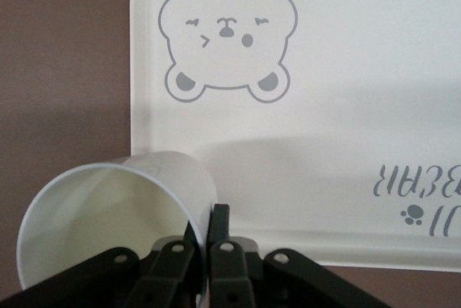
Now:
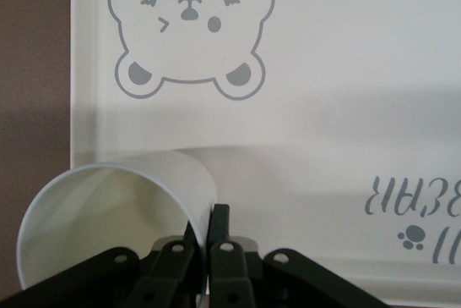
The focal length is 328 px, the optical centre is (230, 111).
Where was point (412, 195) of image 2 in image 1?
[412, 180]
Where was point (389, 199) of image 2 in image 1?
[393, 183]
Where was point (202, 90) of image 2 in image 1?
[237, 95]
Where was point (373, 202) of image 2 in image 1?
[380, 186]
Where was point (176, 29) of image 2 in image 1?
[215, 44]
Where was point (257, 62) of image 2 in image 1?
[283, 71]
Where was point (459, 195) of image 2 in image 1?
[452, 180]
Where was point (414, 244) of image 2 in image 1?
[415, 220]
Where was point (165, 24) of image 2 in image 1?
[206, 40]
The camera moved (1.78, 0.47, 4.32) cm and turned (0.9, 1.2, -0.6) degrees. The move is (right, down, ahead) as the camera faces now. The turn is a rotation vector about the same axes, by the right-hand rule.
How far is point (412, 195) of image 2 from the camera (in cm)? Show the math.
Same point in image 1: (412, 180)
Lens distortion: small
Corrected for the turn = (412, 180) rotated by (-0.9, -1.2, 0.6) degrees = (403, 186)
Parallax in x = 403 − 412 = -9 px, too small to triangulate
Estimated depth ≈ 19.5 cm
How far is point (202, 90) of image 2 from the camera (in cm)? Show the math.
Same point in image 1: (237, 95)
Lens distortion: small
Corrected for the turn = (237, 95) rotated by (-0.9, -1.2, 0.6) degrees = (230, 100)
Parallax in x = 230 − 202 = 28 px
Pixels from centre = 230 − 230 = 0 px
Depth = (focal length × move right − pixels from centre × move ahead) ÷ parallax = (328 × 1.78 − 0 × 4.32) ÷ 28 = (583.84 − 0) ÷ 28 = 583.84 ÷ 28 = 20.9 cm
